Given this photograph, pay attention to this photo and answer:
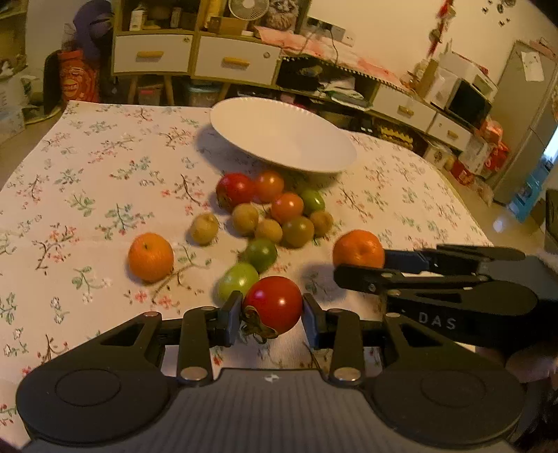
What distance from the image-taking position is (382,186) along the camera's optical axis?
36.9 cm

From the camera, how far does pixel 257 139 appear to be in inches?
13.84

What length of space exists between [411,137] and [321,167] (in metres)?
1.494

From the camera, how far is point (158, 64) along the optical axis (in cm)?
86.4

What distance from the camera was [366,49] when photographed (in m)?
1.144

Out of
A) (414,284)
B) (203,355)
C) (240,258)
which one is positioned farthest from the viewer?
(240,258)

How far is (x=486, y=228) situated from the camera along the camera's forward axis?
4.098 ft

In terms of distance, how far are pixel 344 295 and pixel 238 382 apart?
0.588ft

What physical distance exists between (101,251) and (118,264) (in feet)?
0.071

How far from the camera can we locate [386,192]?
36.1 cm

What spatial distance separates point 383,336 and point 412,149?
181.5 centimetres

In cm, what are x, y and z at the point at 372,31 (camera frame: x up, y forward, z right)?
(118.9, 105.2, 58.3)

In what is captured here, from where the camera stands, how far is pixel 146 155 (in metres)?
0.280

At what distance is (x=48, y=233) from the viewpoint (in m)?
0.178

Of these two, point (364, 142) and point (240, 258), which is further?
point (364, 142)

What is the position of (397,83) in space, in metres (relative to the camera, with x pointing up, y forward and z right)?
(0.836, 1.093, 0.674)

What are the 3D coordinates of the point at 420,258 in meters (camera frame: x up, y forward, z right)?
(-0.016, 0.181, 0.118)

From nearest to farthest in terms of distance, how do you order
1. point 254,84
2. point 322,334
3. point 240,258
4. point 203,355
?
point 203,355 → point 322,334 → point 240,258 → point 254,84

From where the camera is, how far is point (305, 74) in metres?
1.008

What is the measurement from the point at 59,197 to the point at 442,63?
1.911 meters

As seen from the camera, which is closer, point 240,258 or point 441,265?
point 441,265

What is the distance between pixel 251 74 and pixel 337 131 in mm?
854

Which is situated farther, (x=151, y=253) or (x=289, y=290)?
(x=151, y=253)
